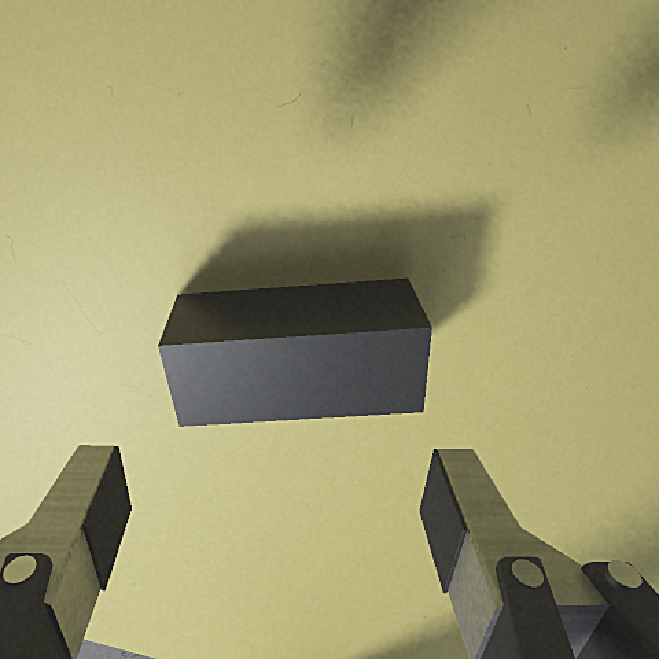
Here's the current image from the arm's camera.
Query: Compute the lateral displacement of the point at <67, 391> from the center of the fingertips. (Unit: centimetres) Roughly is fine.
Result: 8 cm to the left
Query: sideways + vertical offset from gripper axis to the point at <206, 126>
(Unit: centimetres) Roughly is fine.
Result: 2 cm to the left and 6 cm up
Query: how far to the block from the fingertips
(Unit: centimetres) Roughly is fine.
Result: 5 cm
